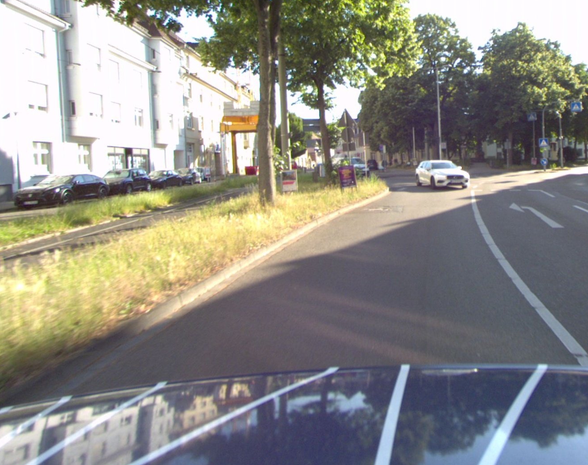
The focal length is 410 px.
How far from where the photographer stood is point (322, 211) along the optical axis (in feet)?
38.9

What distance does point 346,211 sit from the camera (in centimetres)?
1266

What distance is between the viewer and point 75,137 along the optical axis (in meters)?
30.2

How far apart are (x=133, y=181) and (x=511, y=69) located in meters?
35.1

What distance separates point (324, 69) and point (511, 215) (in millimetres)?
11948

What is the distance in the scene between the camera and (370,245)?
794 centimetres

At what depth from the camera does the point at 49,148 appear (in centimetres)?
2830

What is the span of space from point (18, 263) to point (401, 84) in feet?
113

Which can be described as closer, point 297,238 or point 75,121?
point 297,238

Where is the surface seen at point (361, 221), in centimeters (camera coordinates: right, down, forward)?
(187, -26, 1088)

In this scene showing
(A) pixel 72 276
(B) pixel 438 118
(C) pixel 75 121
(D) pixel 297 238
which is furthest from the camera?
(B) pixel 438 118

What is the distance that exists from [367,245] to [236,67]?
1451 cm

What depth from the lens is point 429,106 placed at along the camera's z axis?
36.4 metres

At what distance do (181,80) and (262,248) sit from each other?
42.0 meters

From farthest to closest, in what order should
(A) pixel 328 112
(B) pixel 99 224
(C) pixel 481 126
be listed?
(C) pixel 481 126
(A) pixel 328 112
(B) pixel 99 224

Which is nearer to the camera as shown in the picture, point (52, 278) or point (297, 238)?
point (52, 278)

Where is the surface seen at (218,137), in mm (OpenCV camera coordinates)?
(-9328, -12930, 58528)

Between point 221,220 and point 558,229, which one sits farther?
point 221,220

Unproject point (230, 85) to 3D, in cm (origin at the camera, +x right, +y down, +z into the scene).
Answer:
(-913, -2269, 6472)

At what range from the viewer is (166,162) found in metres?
43.5

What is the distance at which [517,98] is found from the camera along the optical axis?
35.0m

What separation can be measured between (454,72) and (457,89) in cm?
186

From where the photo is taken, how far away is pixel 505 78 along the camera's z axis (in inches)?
1469
